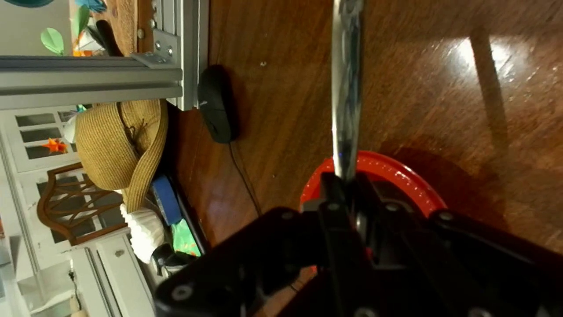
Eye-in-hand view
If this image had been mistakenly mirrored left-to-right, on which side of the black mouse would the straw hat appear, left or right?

right

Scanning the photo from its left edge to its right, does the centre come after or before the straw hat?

after

